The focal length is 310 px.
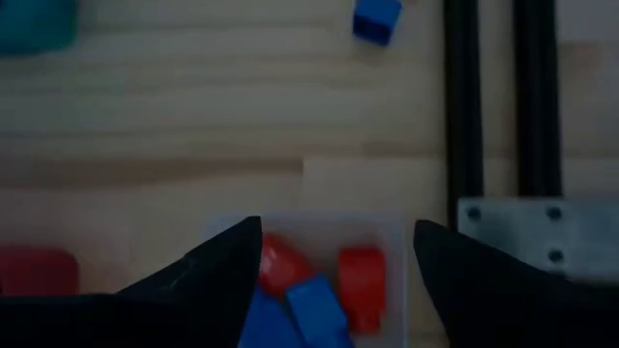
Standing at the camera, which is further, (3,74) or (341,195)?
(3,74)

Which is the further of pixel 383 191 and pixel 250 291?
pixel 383 191

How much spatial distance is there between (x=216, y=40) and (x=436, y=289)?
10.55 inches

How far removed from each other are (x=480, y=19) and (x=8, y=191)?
44.0cm

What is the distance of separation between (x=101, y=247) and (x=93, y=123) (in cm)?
11.2

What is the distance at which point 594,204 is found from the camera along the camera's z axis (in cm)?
21.8

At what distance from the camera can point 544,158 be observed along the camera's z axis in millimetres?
230

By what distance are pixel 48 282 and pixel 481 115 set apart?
361mm

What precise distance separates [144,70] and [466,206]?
293 millimetres

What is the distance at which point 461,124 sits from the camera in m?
0.242

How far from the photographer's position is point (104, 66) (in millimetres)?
283

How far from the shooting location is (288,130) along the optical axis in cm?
26.5

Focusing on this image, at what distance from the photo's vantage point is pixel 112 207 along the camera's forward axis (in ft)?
0.900

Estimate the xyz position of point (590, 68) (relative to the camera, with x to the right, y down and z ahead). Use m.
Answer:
(0.212, -0.082, 0.238)

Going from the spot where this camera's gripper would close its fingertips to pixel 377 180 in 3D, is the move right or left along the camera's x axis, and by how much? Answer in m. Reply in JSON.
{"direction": "right", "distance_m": 0.042}

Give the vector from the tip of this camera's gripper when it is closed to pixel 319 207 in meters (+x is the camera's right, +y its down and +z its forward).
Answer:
(-0.005, 0.007, 0.150)

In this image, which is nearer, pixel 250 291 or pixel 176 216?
pixel 250 291

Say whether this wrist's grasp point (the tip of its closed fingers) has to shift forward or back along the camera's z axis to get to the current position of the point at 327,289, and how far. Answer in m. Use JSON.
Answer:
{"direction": "forward", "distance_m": 0.112}

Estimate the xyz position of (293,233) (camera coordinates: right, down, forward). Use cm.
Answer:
(-1.6, 4.8, 26.0)

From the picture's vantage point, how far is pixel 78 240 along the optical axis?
0.275m

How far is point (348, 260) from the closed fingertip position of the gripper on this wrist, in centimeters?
12.5

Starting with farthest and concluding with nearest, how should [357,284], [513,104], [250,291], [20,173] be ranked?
[20,173] → [513,104] → [357,284] → [250,291]

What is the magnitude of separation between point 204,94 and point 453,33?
0.212 meters

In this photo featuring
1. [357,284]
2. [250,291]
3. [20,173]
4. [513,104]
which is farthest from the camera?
[20,173]

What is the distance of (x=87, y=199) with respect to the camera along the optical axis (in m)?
0.277

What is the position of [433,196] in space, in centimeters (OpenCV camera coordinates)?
(9.7, 1.7, 25.2)

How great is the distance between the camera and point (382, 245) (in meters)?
0.253
